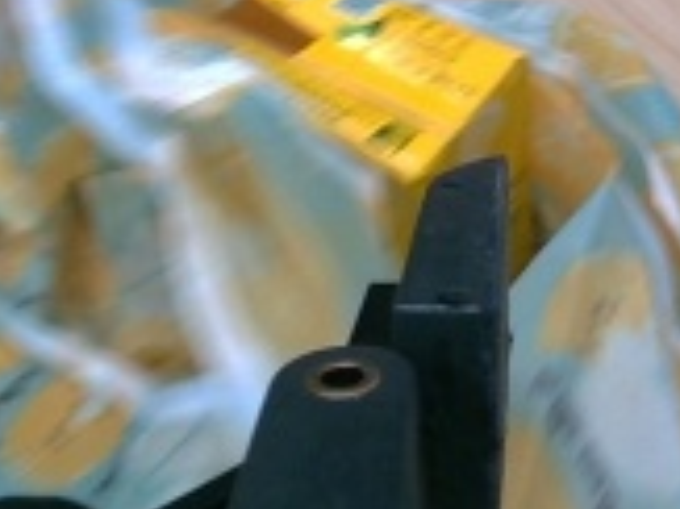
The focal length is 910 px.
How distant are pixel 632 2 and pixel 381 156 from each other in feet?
0.707

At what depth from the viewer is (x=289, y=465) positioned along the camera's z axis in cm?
6.4

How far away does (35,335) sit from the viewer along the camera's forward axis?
292mm

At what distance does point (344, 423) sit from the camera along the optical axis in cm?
6.7

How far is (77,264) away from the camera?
0.292m

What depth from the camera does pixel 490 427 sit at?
0.251ft

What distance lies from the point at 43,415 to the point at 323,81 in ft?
0.470

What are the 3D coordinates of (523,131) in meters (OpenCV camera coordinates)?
(0.040, -0.027, 0.195)

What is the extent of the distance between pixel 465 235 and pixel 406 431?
27mm

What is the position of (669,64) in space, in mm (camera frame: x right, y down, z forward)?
(121, -70, 315)

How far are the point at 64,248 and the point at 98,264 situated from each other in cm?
1.5

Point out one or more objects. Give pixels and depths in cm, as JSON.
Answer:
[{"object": "yellow carton", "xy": [385, 68], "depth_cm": 18.2}]

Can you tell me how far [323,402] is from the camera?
0.227 ft

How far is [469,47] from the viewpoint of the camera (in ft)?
0.594

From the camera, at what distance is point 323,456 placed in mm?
64
